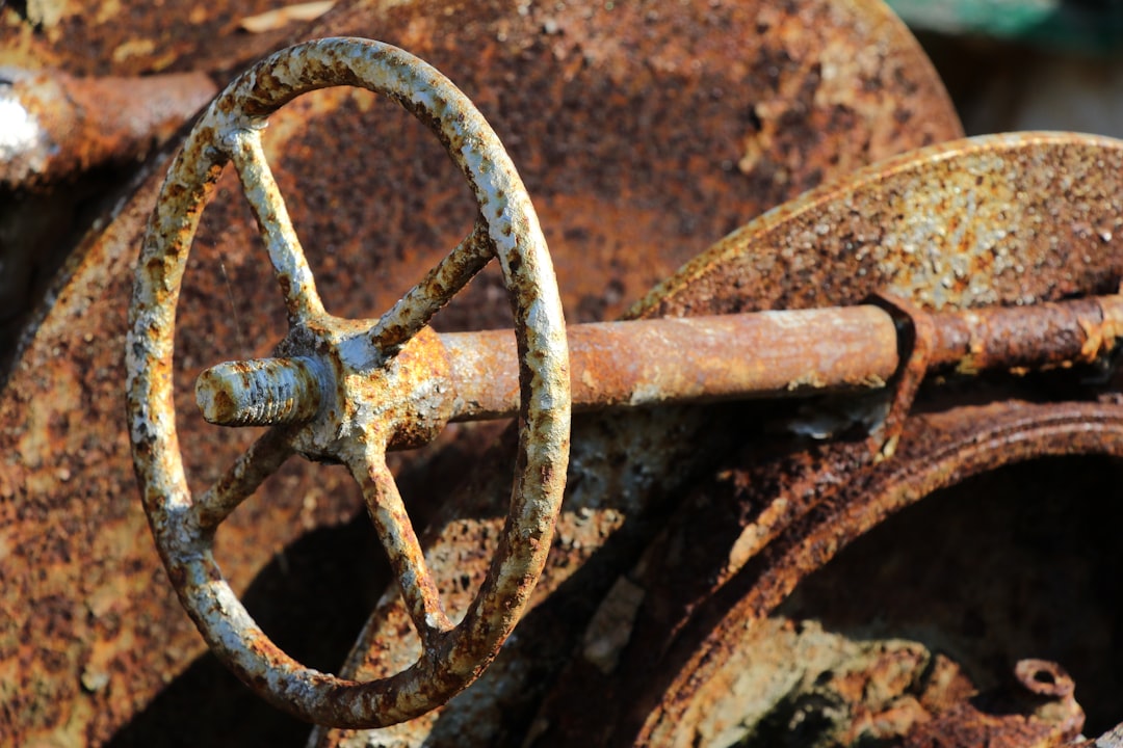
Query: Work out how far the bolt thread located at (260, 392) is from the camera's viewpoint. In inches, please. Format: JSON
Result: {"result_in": 25.8}
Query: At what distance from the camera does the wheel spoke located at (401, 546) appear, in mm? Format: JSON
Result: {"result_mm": 660}
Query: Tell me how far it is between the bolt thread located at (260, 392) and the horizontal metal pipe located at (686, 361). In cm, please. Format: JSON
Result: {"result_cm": 19.0}
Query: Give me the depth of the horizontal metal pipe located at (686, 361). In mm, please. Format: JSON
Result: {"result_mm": 761}
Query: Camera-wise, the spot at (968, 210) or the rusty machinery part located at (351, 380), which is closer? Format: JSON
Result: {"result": "rusty machinery part located at (351, 380)"}
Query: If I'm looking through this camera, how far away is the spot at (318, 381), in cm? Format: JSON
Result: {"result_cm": 66.7}
